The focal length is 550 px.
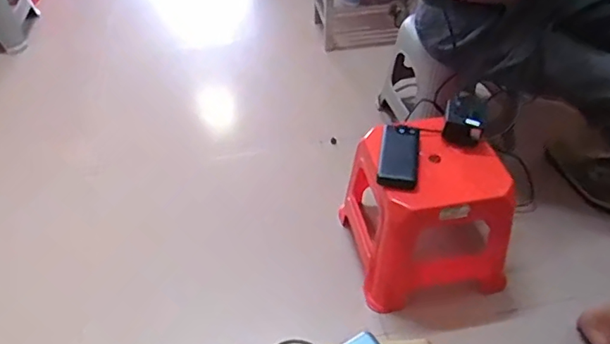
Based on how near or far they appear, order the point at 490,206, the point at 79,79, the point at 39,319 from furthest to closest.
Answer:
the point at 79,79
the point at 39,319
the point at 490,206

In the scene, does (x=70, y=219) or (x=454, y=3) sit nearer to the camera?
(x=454, y=3)

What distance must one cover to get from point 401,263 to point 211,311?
0.430 m

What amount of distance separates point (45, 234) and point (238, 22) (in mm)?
1941

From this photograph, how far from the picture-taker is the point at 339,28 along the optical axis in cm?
161.7

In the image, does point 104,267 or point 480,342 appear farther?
point 104,267

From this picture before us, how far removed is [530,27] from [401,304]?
2.019 ft

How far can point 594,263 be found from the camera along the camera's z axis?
3.750 feet

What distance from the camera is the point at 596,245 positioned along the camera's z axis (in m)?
1.162

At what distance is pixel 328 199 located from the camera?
128.9 cm

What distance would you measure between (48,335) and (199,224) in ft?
1.281

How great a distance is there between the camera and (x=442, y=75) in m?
1.225

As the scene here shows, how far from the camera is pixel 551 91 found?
109.7 cm

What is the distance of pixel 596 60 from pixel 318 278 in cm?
70.2

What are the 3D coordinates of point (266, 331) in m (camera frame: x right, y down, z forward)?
(-0.079, 0.327, 1.124)

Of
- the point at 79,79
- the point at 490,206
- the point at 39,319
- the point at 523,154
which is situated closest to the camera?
the point at 490,206

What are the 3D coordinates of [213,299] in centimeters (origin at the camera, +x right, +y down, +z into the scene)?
(-20.3, 28.3, 121.3)

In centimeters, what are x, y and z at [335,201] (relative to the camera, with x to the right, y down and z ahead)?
(7.1, 6.9, 127.3)

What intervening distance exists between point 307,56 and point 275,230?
617 mm

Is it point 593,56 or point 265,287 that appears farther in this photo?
point 265,287

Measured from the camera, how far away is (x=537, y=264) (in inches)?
45.45

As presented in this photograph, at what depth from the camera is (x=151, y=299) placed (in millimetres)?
1195

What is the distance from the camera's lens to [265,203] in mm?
1367
